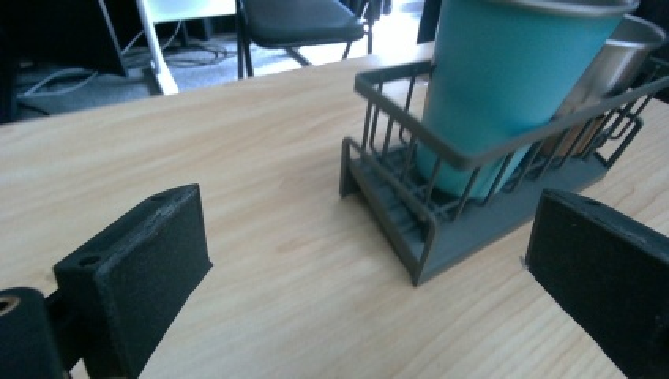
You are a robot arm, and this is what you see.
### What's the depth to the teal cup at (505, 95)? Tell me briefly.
Approximately 160 mm.

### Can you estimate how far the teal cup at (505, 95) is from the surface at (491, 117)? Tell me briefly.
Best guess: 14 mm.

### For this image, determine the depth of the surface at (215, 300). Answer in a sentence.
I'd say 204 mm.

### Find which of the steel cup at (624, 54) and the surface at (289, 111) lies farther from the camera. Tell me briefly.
Probably the surface at (289, 111).

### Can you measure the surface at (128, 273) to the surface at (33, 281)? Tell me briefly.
Somewhere around 206 mm.

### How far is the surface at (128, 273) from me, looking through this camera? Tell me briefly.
Depth: 62 mm.

